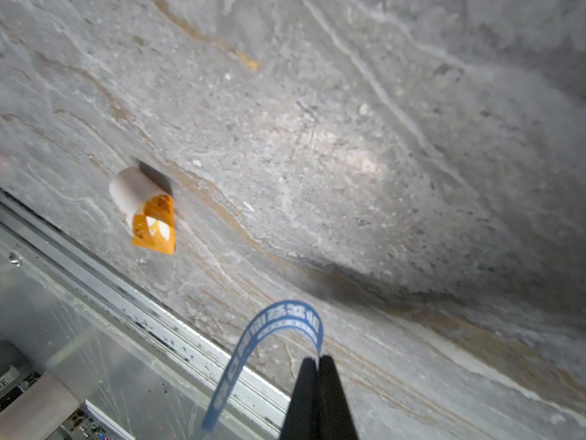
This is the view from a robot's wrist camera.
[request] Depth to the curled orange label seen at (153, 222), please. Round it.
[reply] around 5 inches
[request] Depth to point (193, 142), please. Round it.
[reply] around 4 inches
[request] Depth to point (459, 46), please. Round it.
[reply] around 2 inches
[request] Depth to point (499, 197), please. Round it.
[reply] around 3 inches
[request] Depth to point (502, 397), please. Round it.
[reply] around 4 inches
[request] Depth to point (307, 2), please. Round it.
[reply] around 3 inches
